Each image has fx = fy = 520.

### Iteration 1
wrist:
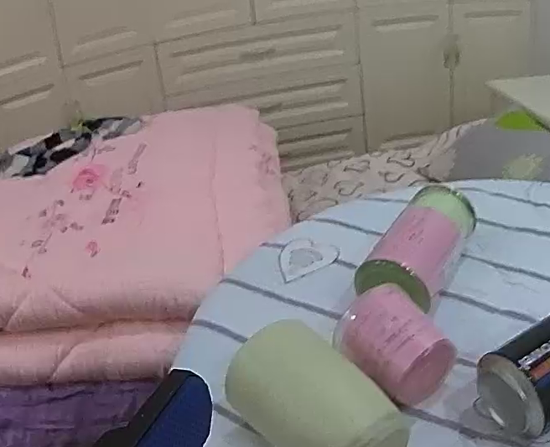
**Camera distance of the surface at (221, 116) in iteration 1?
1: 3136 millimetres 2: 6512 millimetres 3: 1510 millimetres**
3: 1510 millimetres


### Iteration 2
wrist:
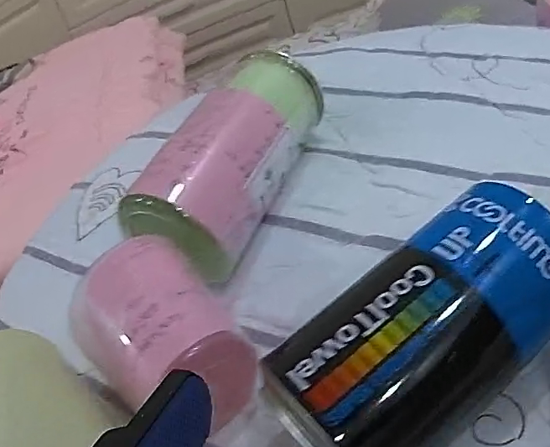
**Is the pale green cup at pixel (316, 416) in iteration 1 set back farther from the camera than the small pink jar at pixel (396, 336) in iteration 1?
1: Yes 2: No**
2: No

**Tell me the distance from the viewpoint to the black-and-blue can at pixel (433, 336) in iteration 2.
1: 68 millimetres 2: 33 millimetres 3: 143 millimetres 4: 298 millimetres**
3: 143 millimetres

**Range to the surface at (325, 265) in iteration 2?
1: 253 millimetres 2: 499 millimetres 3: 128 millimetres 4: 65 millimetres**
1: 253 millimetres

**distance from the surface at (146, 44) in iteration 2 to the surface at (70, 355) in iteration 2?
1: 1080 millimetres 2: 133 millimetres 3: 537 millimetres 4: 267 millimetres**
1: 1080 millimetres

